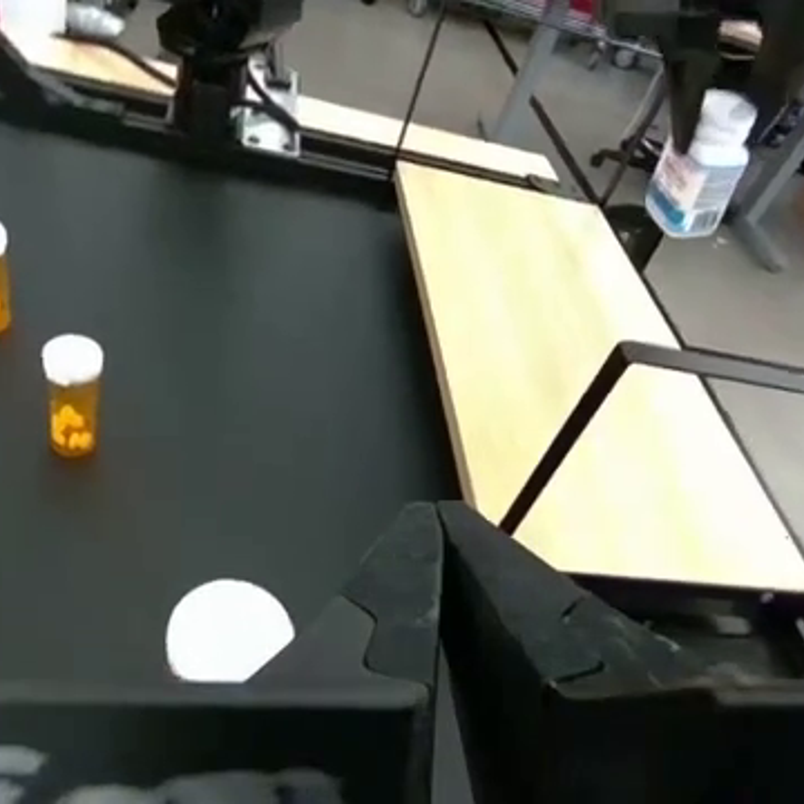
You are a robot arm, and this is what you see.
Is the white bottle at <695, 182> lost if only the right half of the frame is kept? no
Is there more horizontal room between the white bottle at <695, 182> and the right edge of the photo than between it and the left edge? no
